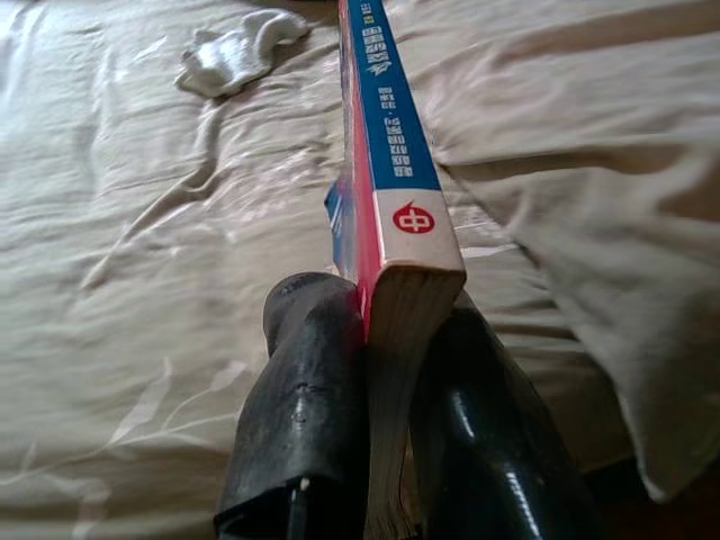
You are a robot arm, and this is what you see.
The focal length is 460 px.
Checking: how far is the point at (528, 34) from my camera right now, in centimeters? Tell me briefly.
The point at (528, 34) appears at a camera distance of 40.2 centimeters.
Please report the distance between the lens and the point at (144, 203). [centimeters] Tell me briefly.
Looking through the camera, the point at (144, 203) is about 49.9 centimeters away.
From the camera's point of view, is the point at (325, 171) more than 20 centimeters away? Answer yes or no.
yes
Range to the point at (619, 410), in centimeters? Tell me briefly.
The camera sees the point at (619, 410) at a depth of 32.6 centimeters.
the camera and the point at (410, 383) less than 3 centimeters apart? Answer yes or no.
no
